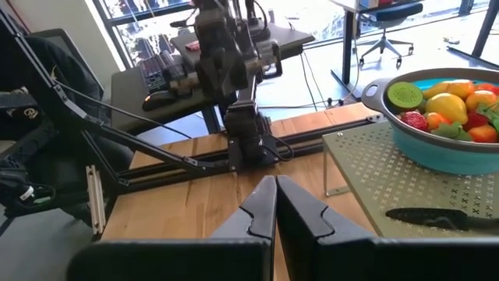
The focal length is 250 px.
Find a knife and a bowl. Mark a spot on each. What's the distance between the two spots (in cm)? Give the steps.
Knife: at (447, 218), depth ≈ 28.4 cm
Bowl: at (458, 157), depth ≈ 29.2 cm
Difference in the image plane ≈ 7.2 cm
Depth difference = 29.2 - 28.4 = 0.8 cm
Straight-line distance = sqrt(difference in the image plane^2 + depth difference^2) = sqrt(7.2^2 + 0.8^2) = 7.2 cm
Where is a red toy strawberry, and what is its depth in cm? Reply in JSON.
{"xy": [411, 117], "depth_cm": 32.4}
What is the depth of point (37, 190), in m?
0.653
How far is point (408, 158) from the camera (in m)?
0.370
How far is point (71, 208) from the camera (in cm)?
65.2
